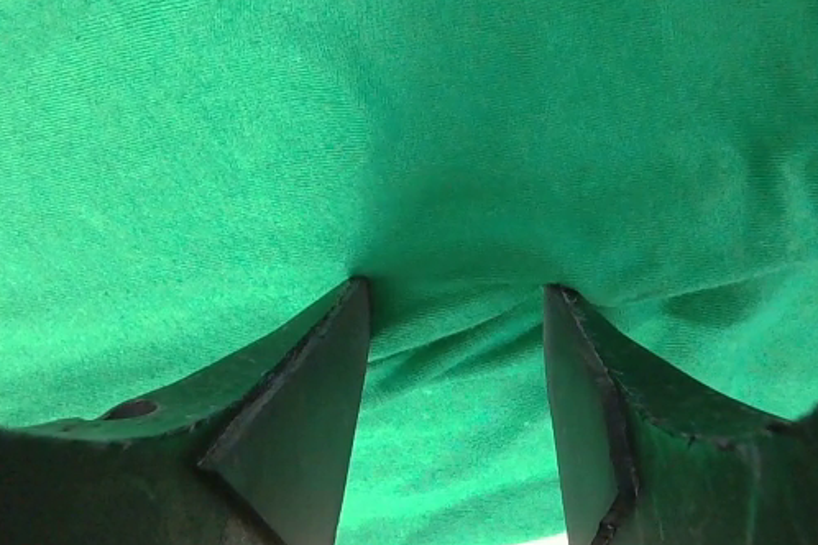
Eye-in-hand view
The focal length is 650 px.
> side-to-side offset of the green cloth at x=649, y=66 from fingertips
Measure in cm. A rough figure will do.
4 cm right
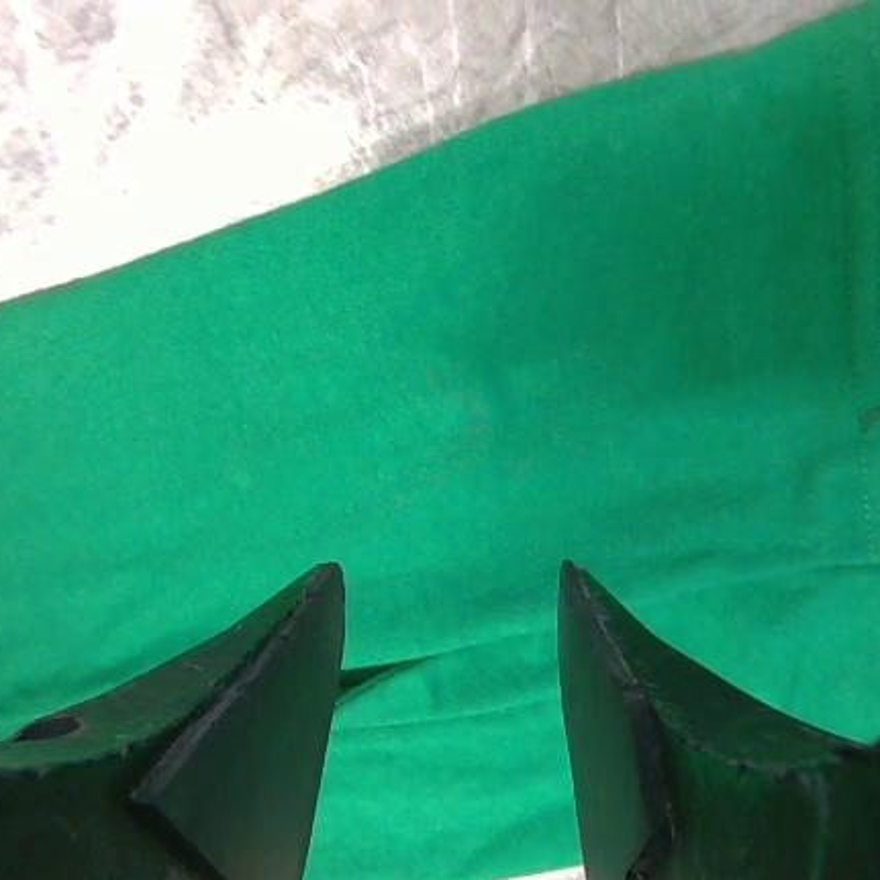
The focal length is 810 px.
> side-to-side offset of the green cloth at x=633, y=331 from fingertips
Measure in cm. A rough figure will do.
4 cm right
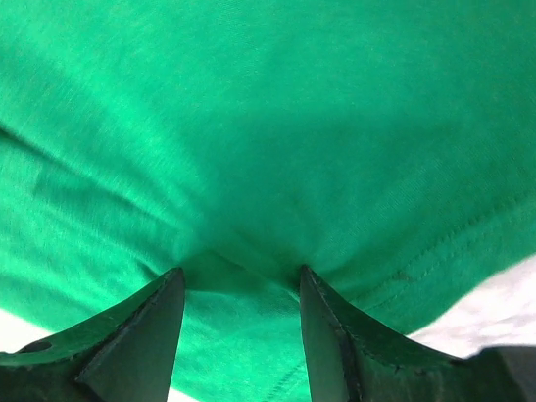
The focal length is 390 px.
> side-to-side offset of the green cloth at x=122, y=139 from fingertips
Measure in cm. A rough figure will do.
4 cm left
